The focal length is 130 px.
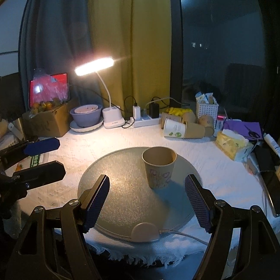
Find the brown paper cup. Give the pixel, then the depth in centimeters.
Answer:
(159, 169), 25.2 centimeters

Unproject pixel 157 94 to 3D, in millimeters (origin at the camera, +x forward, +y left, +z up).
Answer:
(618, -82, 224)

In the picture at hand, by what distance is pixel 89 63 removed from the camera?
401 mm

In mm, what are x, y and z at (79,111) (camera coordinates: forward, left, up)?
(586, 295, 135)

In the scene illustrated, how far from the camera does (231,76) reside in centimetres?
62.6

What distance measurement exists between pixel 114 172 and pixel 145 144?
0.175 m

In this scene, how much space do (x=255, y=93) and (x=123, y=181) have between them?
44.09 inches

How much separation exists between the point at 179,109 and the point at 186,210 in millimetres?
478

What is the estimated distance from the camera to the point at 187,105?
0.655 m

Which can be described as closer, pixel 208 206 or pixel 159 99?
pixel 208 206

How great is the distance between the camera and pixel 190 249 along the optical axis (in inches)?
6.42

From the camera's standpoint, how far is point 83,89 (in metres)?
0.638

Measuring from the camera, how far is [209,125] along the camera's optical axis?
1.551ft

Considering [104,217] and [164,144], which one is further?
[164,144]

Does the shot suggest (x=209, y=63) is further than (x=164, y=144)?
Yes

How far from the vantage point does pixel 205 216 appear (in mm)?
65

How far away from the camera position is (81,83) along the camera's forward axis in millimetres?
624

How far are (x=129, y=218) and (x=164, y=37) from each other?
2.120ft
